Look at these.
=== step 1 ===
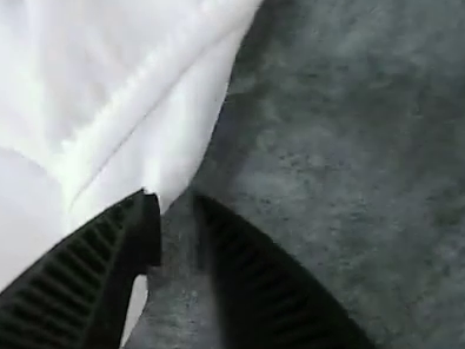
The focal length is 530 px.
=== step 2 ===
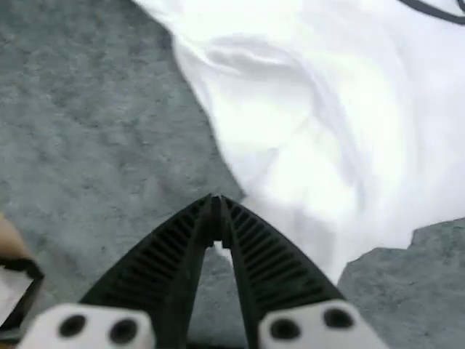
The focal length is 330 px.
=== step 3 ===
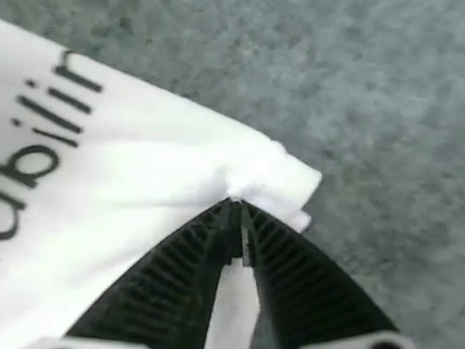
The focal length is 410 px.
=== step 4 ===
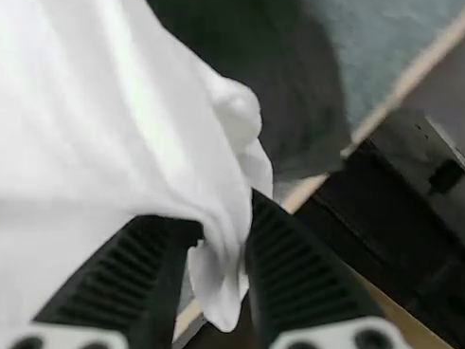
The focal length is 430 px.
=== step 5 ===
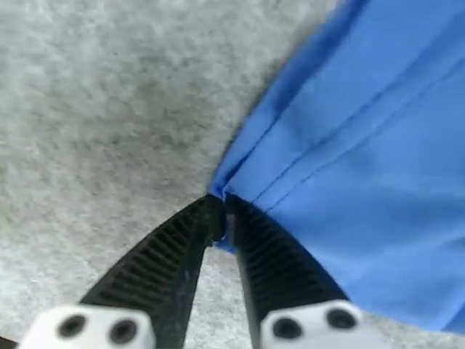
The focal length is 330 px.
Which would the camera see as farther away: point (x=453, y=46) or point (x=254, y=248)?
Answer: point (x=254, y=248)
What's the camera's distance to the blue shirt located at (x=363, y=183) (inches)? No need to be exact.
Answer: 4
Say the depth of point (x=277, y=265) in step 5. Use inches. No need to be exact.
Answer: 4
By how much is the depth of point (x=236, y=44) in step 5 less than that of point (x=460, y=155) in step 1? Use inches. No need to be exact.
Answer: 3
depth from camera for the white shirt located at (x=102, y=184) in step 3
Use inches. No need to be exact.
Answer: 5
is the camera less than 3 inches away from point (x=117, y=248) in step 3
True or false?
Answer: False.
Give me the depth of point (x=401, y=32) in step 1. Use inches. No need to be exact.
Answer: 5
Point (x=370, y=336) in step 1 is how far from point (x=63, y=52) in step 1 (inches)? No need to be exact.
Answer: 6
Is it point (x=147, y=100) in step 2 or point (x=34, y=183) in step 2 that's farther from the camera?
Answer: point (x=34, y=183) in step 2
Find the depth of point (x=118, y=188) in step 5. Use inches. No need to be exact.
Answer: 5
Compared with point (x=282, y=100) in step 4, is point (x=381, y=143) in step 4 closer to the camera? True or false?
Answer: False.
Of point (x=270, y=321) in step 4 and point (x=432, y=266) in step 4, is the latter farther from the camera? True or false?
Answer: True.
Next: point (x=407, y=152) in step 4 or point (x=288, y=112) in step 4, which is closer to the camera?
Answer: point (x=288, y=112) in step 4
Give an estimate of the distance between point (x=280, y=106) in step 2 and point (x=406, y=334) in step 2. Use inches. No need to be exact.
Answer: 7
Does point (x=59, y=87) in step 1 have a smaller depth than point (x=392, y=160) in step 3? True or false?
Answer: False.
